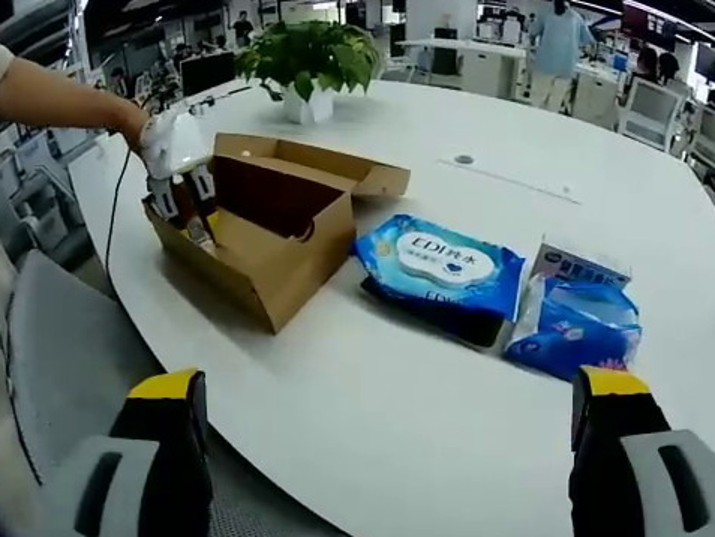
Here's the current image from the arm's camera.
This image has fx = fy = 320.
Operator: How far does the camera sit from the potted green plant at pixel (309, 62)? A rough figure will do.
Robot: 64 cm
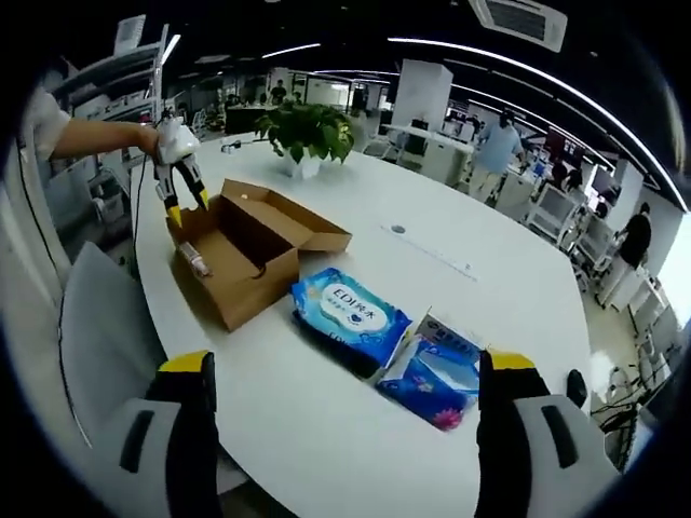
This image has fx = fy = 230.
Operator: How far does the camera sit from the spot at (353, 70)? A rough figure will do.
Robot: 485 cm
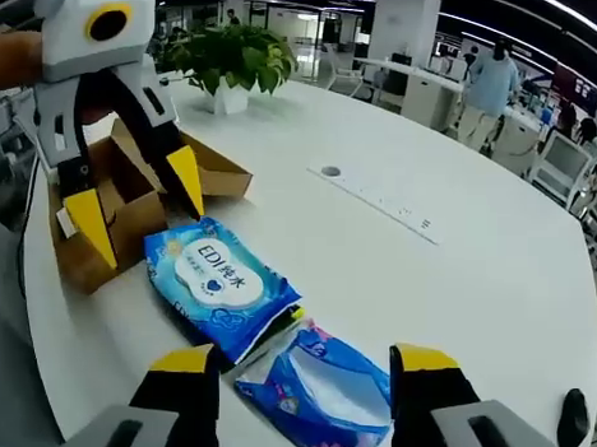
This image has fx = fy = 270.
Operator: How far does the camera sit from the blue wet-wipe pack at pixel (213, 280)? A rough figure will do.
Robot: 26 cm
